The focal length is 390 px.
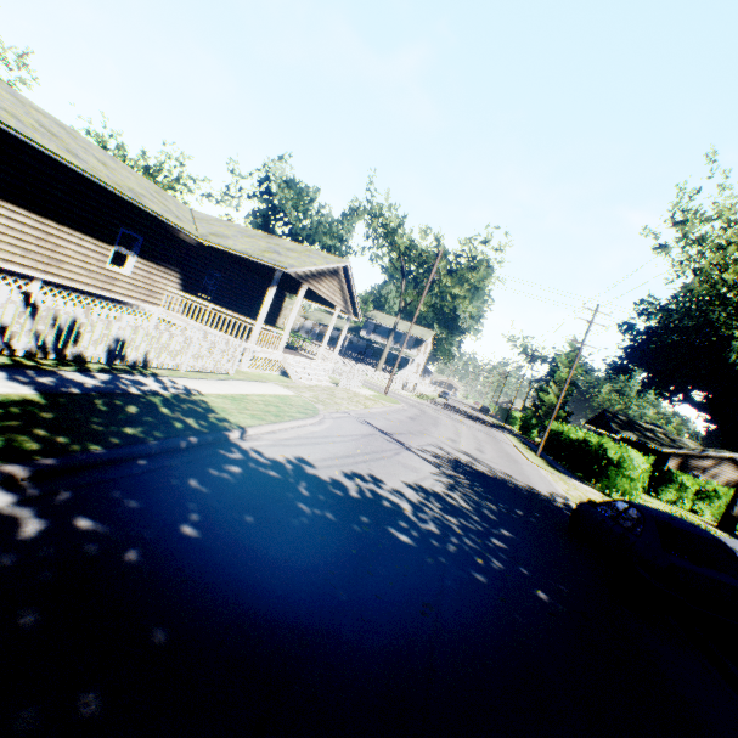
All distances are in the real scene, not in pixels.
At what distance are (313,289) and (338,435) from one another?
32.7 feet

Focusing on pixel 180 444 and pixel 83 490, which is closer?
pixel 83 490

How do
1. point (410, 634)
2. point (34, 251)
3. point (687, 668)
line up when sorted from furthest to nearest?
point (34, 251) → point (687, 668) → point (410, 634)

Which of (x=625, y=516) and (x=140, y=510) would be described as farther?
(x=625, y=516)

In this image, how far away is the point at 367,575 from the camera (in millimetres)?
4656

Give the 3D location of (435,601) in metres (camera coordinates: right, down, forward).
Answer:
(0.81, 2.80, 4.68)

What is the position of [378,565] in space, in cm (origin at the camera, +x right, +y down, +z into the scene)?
(12, 252, 497)

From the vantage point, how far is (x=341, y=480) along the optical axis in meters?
7.58

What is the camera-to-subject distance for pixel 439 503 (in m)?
8.54

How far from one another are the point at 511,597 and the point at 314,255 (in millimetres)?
17058

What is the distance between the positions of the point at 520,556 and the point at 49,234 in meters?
15.8

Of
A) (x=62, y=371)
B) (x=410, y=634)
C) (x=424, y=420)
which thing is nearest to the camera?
(x=410, y=634)

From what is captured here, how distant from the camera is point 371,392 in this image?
28.3 m

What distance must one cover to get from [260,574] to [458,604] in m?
2.52

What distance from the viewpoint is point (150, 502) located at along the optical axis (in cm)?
443

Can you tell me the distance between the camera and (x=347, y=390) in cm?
2349

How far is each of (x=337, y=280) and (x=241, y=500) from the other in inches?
684

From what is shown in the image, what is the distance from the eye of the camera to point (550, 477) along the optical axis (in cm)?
2035

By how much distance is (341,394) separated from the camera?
66.8 feet

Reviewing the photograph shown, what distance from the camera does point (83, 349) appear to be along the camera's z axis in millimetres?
8442

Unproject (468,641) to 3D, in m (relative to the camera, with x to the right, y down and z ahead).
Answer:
(1.07, 2.92, 4.16)

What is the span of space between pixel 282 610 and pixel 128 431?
3834 millimetres

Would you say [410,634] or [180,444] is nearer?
[410,634]
